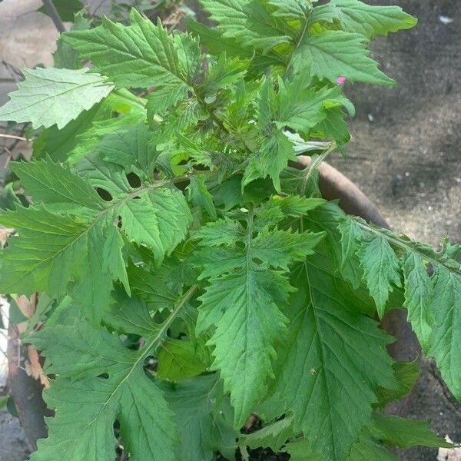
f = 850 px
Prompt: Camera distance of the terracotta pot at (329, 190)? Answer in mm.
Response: 741 mm

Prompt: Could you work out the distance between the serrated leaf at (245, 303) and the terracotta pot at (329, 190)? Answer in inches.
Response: 9.6 in

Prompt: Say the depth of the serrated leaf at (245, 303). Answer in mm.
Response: 526 mm

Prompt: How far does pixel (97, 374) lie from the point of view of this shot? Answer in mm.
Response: 604 mm

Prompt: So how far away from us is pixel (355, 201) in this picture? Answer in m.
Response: 0.725 m

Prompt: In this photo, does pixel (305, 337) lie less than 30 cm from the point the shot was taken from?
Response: No

